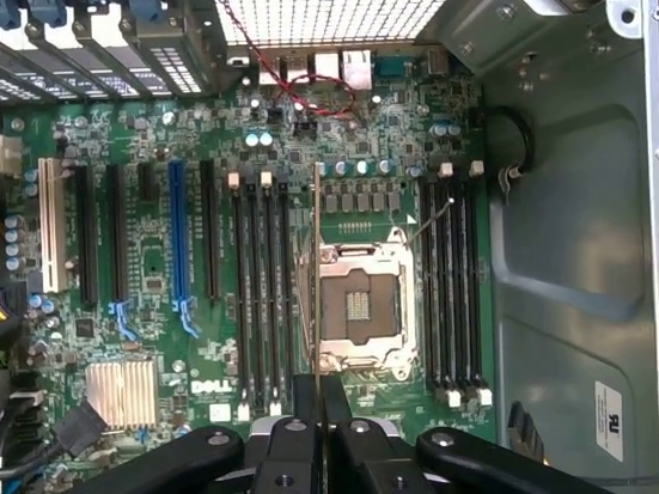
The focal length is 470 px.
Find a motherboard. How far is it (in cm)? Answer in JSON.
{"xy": [165, 237], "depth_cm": 31.6}
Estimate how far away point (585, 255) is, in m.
0.221
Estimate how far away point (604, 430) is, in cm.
20.8
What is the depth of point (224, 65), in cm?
30.2
